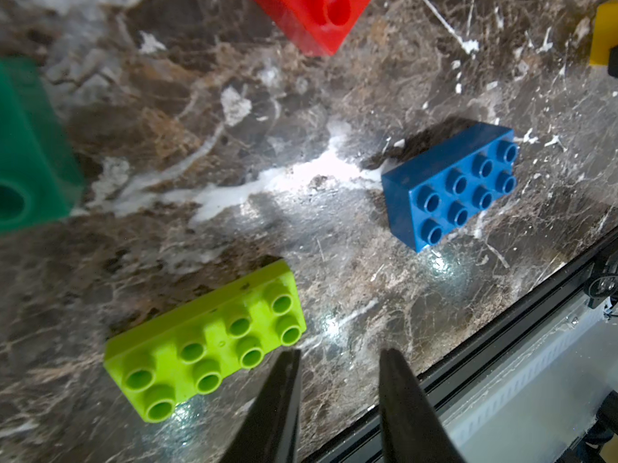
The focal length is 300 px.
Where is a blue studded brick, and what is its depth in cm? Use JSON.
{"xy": [449, 189], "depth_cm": 13.0}
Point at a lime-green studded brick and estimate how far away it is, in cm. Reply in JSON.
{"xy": [206, 344], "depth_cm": 10.4}
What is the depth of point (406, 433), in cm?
6.3
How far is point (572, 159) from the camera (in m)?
0.220
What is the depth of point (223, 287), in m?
0.114
